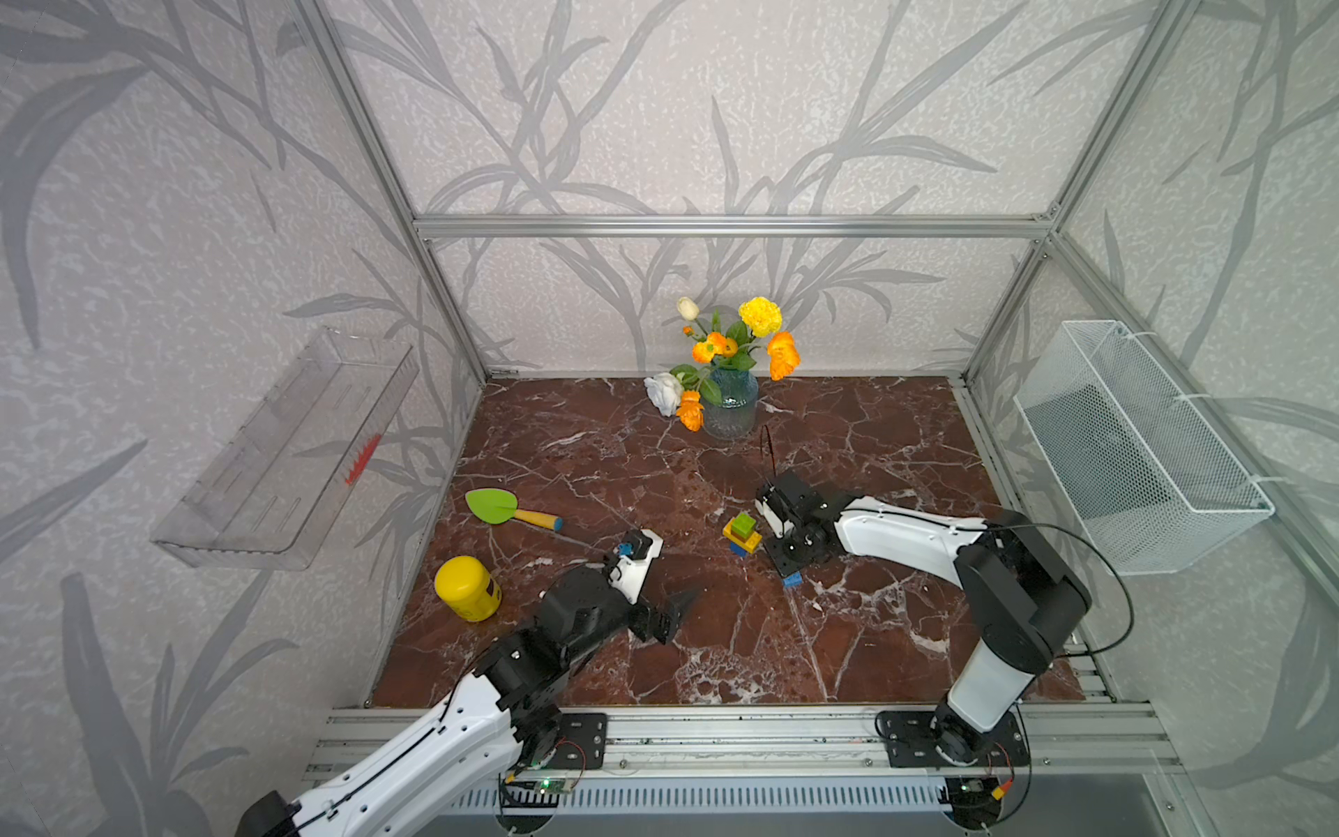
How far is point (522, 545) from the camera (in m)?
0.96
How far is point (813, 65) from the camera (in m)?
0.79
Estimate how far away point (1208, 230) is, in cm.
69.4
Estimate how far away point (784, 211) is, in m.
0.97
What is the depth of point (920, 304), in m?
1.13
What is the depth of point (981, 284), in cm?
109.5
